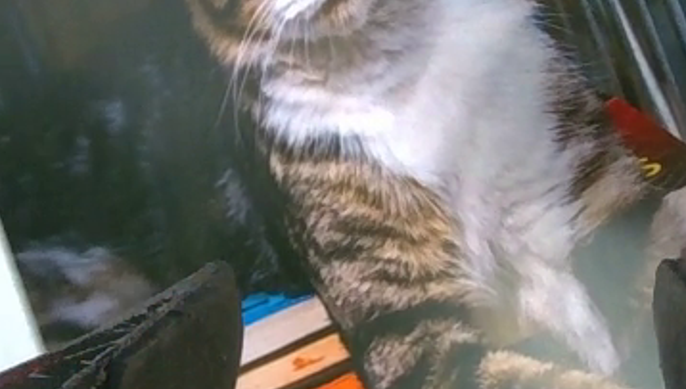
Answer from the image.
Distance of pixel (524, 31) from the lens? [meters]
Depth: 0.153 meters.
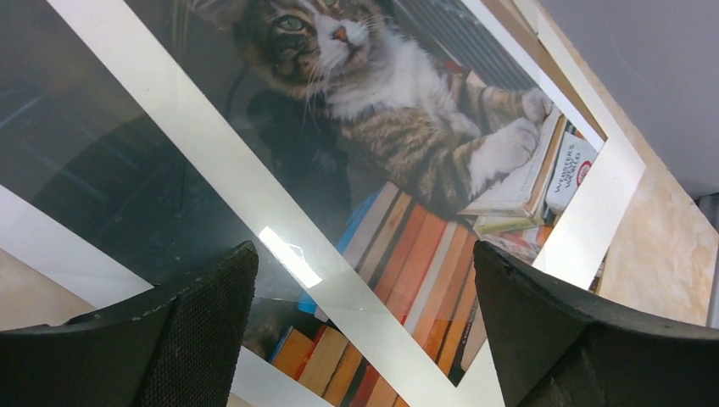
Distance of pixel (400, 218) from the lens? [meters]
Depth: 0.203 meters.
